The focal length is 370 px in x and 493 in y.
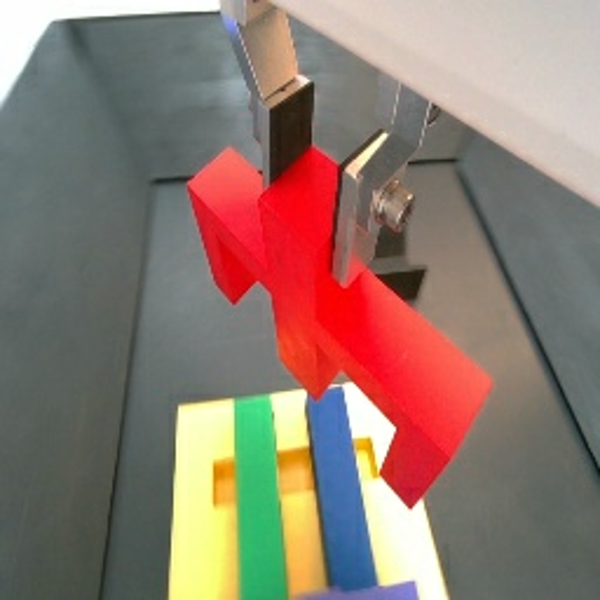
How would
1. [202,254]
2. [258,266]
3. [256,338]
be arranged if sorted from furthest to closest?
[202,254] > [256,338] > [258,266]

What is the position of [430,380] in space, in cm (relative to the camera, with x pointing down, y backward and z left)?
(2.4, -14.9, -5.6)

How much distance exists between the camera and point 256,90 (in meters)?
0.14

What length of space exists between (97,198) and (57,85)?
0.15 metres

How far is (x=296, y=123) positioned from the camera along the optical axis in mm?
148

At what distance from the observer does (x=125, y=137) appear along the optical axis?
612 mm

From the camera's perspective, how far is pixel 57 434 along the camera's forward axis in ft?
1.18

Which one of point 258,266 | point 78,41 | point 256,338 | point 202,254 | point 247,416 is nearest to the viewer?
point 258,266

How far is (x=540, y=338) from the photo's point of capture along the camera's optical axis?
48.2cm

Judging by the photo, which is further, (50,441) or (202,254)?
(202,254)

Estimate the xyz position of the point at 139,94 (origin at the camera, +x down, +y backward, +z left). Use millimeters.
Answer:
(-261, -610, 257)

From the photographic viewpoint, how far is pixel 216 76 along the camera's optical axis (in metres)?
0.62

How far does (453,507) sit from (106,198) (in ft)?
1.77

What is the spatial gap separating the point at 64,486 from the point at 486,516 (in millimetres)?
427

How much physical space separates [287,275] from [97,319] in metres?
0.36

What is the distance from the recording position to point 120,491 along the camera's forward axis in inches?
15.43

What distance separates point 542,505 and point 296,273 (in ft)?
1.30

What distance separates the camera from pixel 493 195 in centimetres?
59.1

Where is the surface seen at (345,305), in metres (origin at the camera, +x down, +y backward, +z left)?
(0.001, -0.166, -0.024)

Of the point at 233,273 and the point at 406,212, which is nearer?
the point at 406,212

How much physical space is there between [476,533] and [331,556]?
0.598 ft

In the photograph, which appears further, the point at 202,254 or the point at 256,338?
the point at 202,254

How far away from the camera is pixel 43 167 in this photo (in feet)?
1.51
